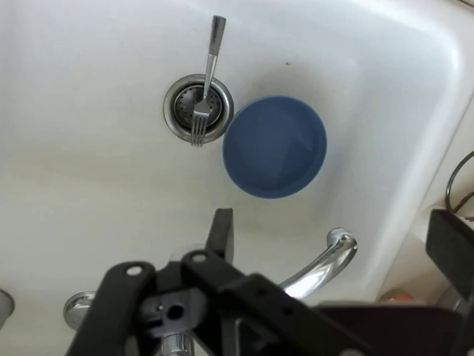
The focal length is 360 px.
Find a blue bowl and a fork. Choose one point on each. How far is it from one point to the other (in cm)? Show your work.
Blue bowl: pixel (275, 136), depth: about 60.0 cm
Fork: pixel (203, 108), depth: about 59.4 cm
Gap in the image plane: about 12.7 cm
Depth gap = 60.0 - 59.4 = 0.6 cm
Straight-line distance = sqrt(gap in the image plane^2 + depth gap^2) = sqrt(12.7^2 + 0.6^2) = 12.7 cm
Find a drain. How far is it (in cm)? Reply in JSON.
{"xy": [183, 97], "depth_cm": 57.7}
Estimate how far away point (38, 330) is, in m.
0.45
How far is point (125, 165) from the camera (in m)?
0.59
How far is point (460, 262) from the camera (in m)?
0.14
